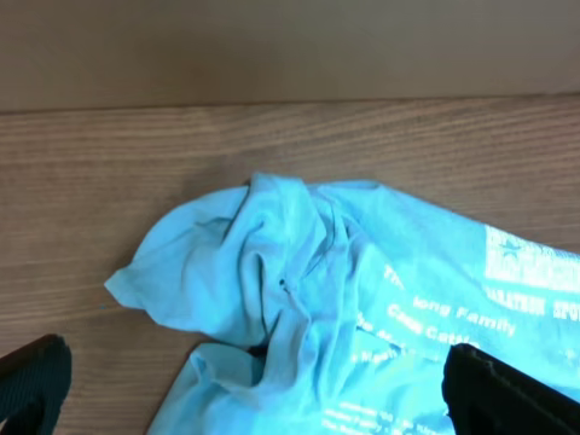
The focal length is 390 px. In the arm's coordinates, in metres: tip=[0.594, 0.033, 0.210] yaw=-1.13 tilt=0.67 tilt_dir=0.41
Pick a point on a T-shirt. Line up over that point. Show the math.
T-shirt: pixel (337, 278)
Going straight down, the gripper lands at: (251, 321)
Offset right in the image ≈ 0.060 m
Offset up in the image ≈ 0.030 m
Image right, in the arm's axes = (cos(yaw), sin(yaw)) = (cos(-1.13), sin(-1.13)) = (0.427, -0.904)
Image up, in the arm's axes = (-sin(yaw), cos(yaw)) = (0.904, 0.427)
Move = offset right * image right + offset up * image up = 0.060 * (0.427, -0.904) + 0.030 * (0.904, 0.427) = (0.053, -0.041) m
New position = tip + move = (0.594, 0.033) + (0.053, -0.041) = (0.647, -0.008) m
Length of the move = sqrt(0.053^2 + (-0.041)^2) = 0.067 m
Lined up to begin with (within 0.02 m)? 0.067 >= 0.02, so no
